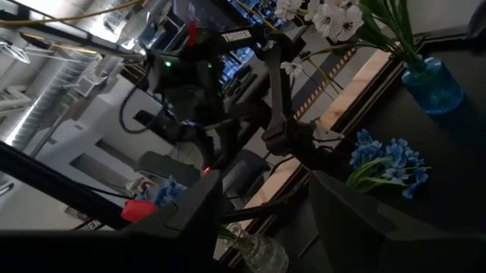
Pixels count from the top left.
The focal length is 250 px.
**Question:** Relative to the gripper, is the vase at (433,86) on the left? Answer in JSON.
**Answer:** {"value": false}

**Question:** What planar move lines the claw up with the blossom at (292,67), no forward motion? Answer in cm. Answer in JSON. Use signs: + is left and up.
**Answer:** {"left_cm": -6, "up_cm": 3}

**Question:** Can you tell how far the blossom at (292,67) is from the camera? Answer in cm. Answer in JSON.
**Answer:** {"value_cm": 35}

